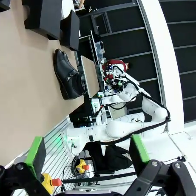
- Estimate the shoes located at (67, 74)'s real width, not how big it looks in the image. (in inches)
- 4.3 in
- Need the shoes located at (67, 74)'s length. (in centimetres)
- 26.5 cm
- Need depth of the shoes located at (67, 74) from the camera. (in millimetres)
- 754 mm
